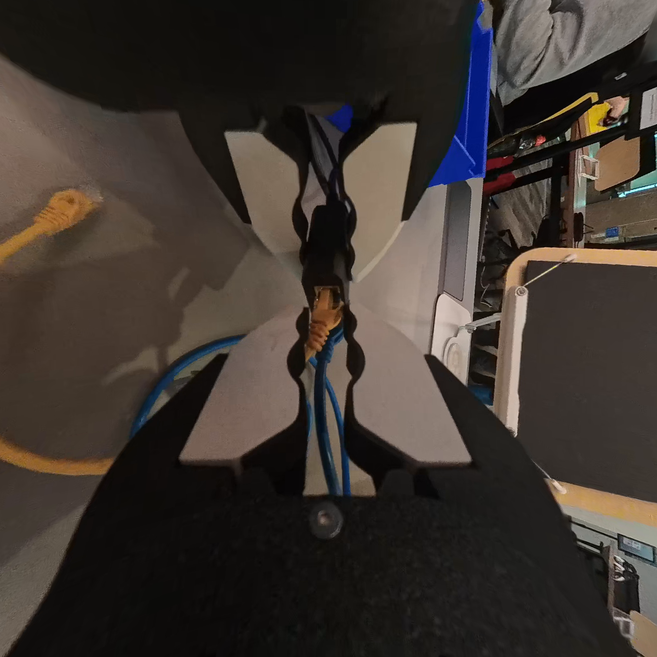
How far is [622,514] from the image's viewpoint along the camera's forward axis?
32.7 centimetres

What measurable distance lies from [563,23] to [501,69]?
0.487ft

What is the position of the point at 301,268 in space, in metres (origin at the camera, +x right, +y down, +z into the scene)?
(-0.015, -0.034, 0.156)

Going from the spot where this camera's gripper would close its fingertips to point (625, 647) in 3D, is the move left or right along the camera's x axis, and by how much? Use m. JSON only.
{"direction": "right", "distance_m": 0.044}

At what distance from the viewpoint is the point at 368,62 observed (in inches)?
3.09

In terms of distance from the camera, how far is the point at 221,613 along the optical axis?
39mm

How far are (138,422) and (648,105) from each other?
126.2 centimetres

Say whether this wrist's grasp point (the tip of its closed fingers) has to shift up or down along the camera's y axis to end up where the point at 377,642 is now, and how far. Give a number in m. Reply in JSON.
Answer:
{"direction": "down", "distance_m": 0.052}

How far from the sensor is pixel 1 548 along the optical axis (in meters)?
0.148

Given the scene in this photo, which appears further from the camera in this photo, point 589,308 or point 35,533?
point 589,308

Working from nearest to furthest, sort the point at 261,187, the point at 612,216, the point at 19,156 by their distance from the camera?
the point at 261,187, the point at 19,156, the point at 612,216

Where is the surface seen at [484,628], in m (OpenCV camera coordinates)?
(0.022, 0.042, 0.038)

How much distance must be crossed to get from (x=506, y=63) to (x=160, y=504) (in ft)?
4.023

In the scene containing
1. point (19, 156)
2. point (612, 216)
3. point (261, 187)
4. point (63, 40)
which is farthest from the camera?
point (612, 216)

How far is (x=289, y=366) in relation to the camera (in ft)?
0.297

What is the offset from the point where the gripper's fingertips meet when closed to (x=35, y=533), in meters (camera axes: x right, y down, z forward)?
(-0.166, 0.126, 0.014)

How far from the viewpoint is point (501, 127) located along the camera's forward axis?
954 mm

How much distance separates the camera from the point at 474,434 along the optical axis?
0.069 metres

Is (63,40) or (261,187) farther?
(261,187)

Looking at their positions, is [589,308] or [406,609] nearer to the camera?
[406,609]

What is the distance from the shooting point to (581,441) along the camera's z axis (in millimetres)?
344

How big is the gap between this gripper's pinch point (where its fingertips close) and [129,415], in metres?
0.157

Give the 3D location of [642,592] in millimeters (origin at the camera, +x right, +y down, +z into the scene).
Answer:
(3996, 3368, 3512)

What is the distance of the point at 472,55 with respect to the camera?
387mm

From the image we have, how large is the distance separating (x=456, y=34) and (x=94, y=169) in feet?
0.682

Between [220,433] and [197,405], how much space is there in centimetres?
1.3

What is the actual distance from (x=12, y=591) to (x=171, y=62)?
262 mm
